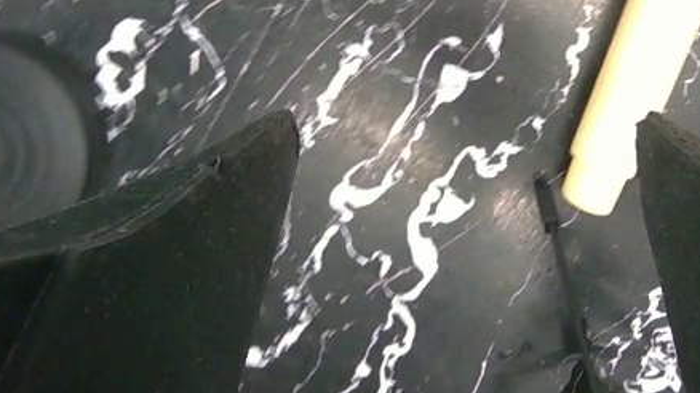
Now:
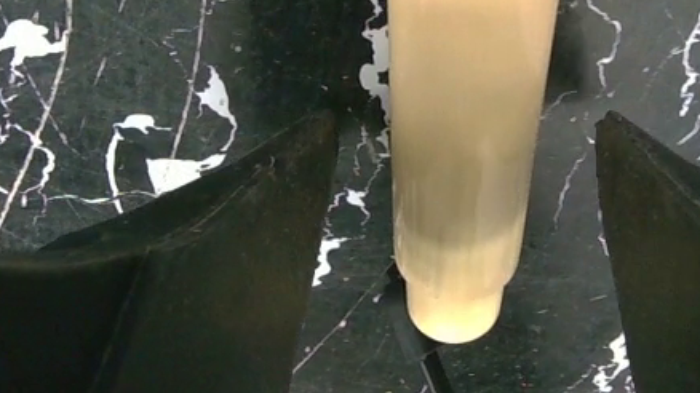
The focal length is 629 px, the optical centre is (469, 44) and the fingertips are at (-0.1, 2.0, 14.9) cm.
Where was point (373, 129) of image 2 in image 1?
[563, 82]
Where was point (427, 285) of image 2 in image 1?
[589, 159]
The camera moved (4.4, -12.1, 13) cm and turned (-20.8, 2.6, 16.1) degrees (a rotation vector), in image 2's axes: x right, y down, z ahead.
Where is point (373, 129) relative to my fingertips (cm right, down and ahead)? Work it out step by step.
Match in image 1: (563, 82)
Lens distortion: small
Without the rotation = (563, 82) rotated by (20.8, -2.6, -16.1) degrees = (512, -174)
Disparity in y = -174 - 129 = -303 px
Pixels from centre = -174 - 44 = -218 px
Depth = (focal length × move down - pixels from centre × move ahead) / disparity = (629 × (-12.1) - (-218) × 13) / (-303) = (-7610.9 - (-2834)) / (-303) = -4776.9 / (-303) = 15.8 cm
Right of the camera = (x - centre x) × depth / focal length = (373 - 469) × 15.8 / 629 = -2.4 cm
Down from the camera = (y - centre y) × depth / focal length = (129 - 44) × 15.8 / 629 = 2.1 cm
From the fingertips = (right, down, depth) - fingertips = (-2.4, 2.1, 15.8) - (-0.1, 2.0, 14.9) = (-2.3, 0.1, 0.9) cm
Between the fingers? maybe
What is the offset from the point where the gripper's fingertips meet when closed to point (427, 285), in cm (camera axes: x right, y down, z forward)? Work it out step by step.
Match in image 1: (589, 159)
Lens distortion: small
Without the rotation = (589, 159) rotated by (20.8, -2.6, -16.1) degrees = (556, -103)
Disparity in y = -103 - 285 = -388 px
Pixels from centre = -103 - 44 = -147 px
Depth = (focal length × move down - pixels from centre × move ahead) / disparity = (629 × (-12.1) - (-147) × 13) / (-388) = (-7610.9 - (-1911)) / (-388) = -5699.9 / (-388) = 14.7 cm
Right of the camera = (x - centre x) × depth / focal length = (427 - 469) × 14.7 / 629 = -1.0 cm
Down from the camera = (y - centre y) × depth / focal length = (285 - 44) × 14.7 / 629 = 5.6 cm
From the fingertips = (right, down, depth) - fingertips = (-1.0, 5.6, 14.7) - (-0.1, 2.0, 14.9) = (-0.9, 3.6, -0.2) cm
Between the fingers? no
